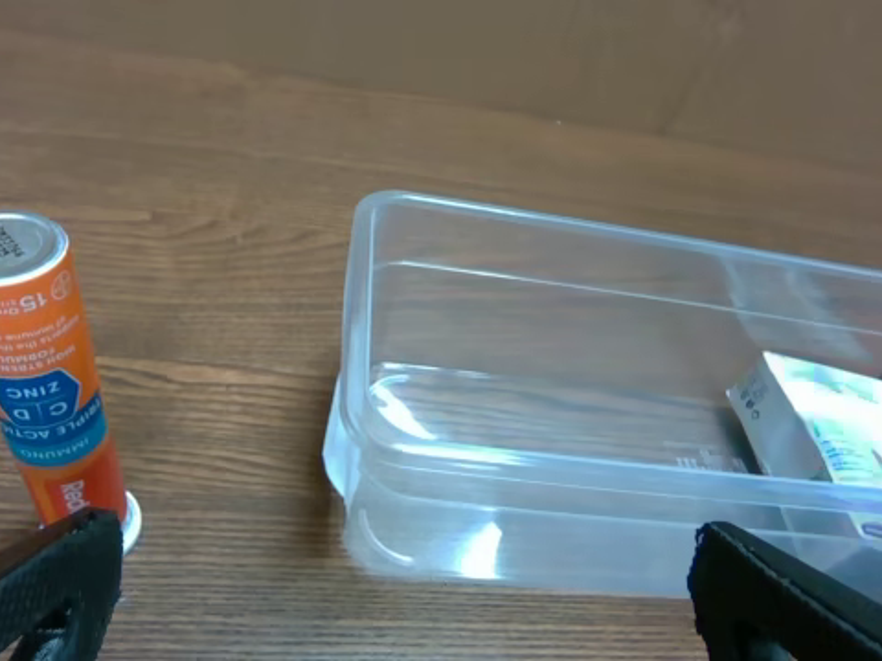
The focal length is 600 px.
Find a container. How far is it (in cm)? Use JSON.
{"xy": [539, 456], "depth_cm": 17.4}
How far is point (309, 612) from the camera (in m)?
0.220
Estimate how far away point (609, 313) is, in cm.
29.1
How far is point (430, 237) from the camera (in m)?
0.252
